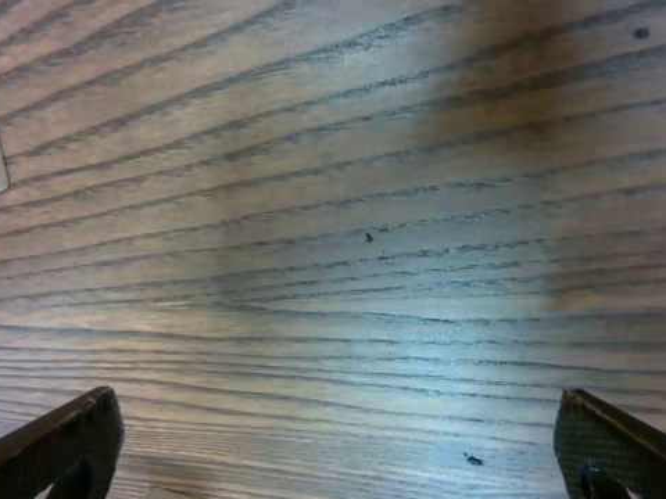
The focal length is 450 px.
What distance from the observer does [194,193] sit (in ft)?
0.394

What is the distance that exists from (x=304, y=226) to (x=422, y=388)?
6.0cm

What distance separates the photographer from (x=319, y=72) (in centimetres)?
9.8

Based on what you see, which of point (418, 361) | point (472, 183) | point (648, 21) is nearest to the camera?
point (648, 21)

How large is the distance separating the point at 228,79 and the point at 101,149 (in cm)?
4.3

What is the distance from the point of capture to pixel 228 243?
125mm

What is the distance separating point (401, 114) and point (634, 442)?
74 mm

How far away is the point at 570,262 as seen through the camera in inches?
4.09

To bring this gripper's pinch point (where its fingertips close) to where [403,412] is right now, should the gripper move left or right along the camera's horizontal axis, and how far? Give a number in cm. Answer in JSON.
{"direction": "right", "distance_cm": 2.1}

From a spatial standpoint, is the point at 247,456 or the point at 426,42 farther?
the point at 247,456

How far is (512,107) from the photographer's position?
9.2cm

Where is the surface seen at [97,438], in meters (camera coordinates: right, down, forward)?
(-0.045, 0.036, 0.086)

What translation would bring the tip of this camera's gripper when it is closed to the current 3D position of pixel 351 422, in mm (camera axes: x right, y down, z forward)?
(6, 22, 51)

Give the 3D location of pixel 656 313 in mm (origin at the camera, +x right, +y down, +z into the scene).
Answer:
(76, 15, 105)

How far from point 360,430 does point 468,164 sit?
0.094 metres

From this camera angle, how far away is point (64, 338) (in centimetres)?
16.2

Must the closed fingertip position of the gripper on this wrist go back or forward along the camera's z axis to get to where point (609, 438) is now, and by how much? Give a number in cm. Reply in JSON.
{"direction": "back", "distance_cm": 1.9}

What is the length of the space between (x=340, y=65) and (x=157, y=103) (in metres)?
0.047

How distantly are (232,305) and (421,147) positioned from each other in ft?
0.238

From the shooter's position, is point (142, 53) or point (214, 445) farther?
point (214, 445)

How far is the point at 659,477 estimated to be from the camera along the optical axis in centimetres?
6.5

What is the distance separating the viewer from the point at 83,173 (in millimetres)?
126

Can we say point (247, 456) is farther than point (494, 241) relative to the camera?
Yes

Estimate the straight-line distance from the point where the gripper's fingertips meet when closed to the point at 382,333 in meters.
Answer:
0.036

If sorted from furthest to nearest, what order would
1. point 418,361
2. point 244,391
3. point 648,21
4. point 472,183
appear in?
point 244,391 → point 418,361 → point 472,183 → point 648,21

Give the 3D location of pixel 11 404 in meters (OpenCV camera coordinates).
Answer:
(-0.137, 0.066, 0.191)

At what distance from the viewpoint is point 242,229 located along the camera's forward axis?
0.399 feet
